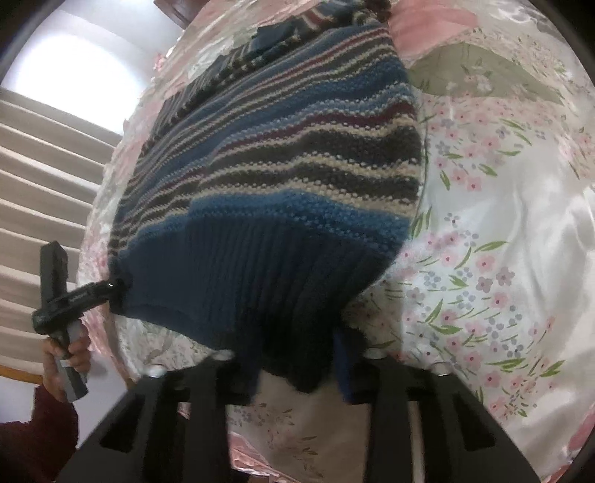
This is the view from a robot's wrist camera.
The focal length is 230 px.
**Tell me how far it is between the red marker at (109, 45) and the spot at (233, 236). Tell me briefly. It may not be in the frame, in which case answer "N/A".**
N/A

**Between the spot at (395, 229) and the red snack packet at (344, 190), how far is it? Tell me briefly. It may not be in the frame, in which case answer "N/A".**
N/A

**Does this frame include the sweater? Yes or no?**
yes

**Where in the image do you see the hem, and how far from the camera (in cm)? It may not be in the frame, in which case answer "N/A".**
(260, 268), 12.3cm

